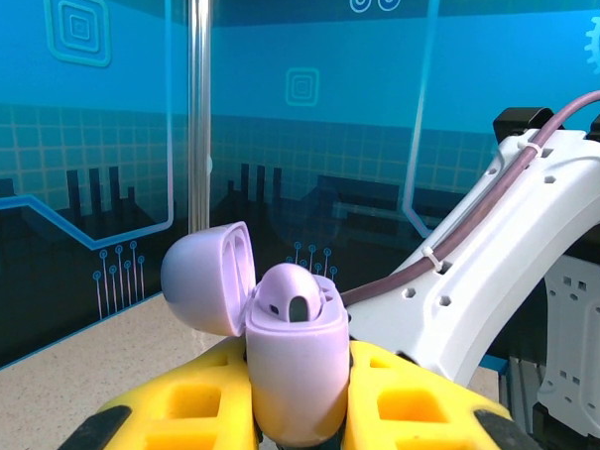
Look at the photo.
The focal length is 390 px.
The depth at the lilac case at column 294, row 379 is 6.7 centimeters.
Along the camera's viewing axis, the lid at column 208, row 279 is 7.1 centimeters out.
From where the picture was taken, the spot at pixel column 282, row 436 is about 7.1 centimeters away.
